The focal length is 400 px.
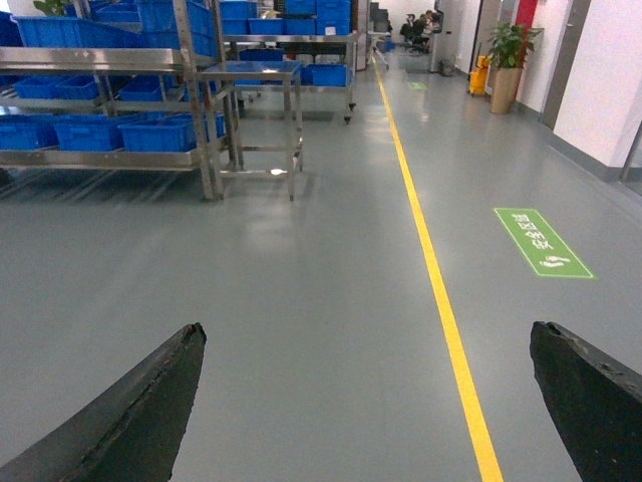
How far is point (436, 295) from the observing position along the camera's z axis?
1713mm

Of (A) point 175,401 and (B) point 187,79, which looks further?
(B) point 187,79

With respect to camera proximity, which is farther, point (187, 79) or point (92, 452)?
point (187, 79)

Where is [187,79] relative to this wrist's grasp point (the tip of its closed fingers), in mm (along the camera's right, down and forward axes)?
(-761, -929, 2039)

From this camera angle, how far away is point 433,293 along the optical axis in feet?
5.67

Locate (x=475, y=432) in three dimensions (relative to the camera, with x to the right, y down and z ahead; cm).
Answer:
(43.0, 53.2, 116.7)

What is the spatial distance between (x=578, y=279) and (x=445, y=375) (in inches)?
36.81

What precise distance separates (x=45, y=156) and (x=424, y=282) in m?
2.24

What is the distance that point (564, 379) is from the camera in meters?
0.09

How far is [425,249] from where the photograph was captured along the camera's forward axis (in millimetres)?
2037

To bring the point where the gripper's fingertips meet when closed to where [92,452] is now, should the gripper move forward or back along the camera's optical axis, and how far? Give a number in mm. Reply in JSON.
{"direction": "back", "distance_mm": 39}

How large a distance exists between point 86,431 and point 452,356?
4.841 ft

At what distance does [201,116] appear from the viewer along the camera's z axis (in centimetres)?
227.7

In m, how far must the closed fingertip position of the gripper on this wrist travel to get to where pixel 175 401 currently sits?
0.04

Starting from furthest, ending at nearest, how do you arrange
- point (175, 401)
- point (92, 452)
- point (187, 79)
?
1. point (187, 79)
2. point (175, 401)
3. point (92, 452)

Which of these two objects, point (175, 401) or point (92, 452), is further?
point (175, 401)

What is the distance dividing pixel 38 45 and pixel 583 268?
2.95 meters

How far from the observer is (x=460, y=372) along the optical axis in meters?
1.36

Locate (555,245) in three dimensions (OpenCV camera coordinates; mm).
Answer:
(1187, -21, 2096)

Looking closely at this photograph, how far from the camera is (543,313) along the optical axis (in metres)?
1.63

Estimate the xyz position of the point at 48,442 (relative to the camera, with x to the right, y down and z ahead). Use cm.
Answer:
(-4.5, 3.1, 6.4)

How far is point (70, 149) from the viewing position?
7.597ft

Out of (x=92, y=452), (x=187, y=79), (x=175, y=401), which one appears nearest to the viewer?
(x=92, y=452)

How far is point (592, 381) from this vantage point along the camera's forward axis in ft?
0.26

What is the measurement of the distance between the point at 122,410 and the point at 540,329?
9.1 centimetres
